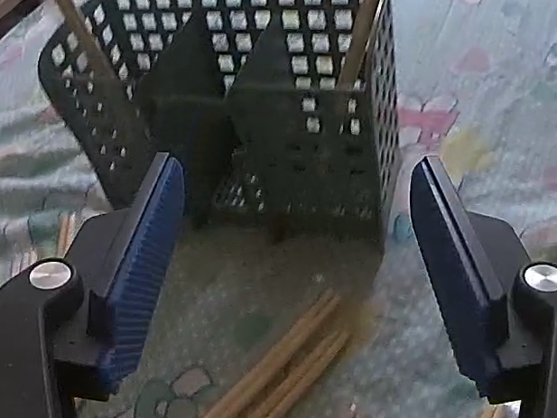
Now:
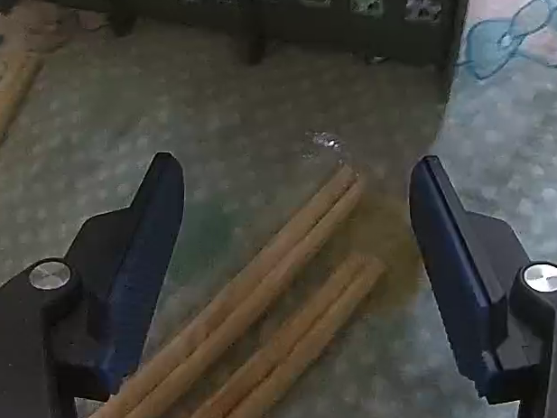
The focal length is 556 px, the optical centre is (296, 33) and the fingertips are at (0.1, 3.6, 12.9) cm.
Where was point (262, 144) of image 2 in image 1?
[285, 282]
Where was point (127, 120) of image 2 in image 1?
[211, 275]
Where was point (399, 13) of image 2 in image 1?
[351, 214]
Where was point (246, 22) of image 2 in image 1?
[272, 221]
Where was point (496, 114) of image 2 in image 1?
[405, 260]
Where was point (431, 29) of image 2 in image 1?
[368, 221]
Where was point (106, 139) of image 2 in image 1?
[199, 286]
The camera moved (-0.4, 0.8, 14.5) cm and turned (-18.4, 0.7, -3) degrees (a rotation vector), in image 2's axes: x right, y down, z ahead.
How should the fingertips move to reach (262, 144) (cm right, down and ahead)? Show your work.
In image 1: (285, 282)
Lens distortion: too large to triangulate
Depth: about 14.4 cm
Right of the camera = (x - centre x) * depth / focal length = (262 - 296) * 14.4 / 556 = -0.9 cm
Down from the camera = (y - centre y) * depth / focal length = (144 - 33) * 14.4 / 556 = 2.9 cm
From the fingertips = (right, down, depth) - fingertips = (-0.9, 2.9, 14.4) - (0.1, 3.6, 12.9) = (-1.0, -0.7, 1.5) cm
Between the fingers? no
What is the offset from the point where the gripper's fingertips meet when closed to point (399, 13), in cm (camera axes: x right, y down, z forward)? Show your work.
In image 1: (351, 214)
Lens distortion: small
Corrected for the turn = (351, 214) rotated by (18.4, -0.7, 3) degrees = (337, 32)
Disparity in x = 337 - 399 = -62 px
Pixels from centre = 337 - 296 = 41 px
Depth = (focal length * move right - pixels from centre * move ahead) / disparity = (556 * (-0.4) - 41 * 14.5) / (-62) = (-222.4 - 594.5) / (-62) = -816.9 / (-62) = 13.2 cm
Right of the camera = (x - centre x) * depth / focal length = (399 - 296) * 13.2 / 556 = 2.4 cm
Down from the camera = (y - centre y) * depth / focal length = (13 - 33) * 13.2 / 556 = -0.5 cm
From the fingertips = (right, down, depth) - fingertips = (2.4, -0.5, 13.2) - (0.1, 3.6, 12.9) = (2.3, -4.1, 0.3) cm
Between the fingers? no
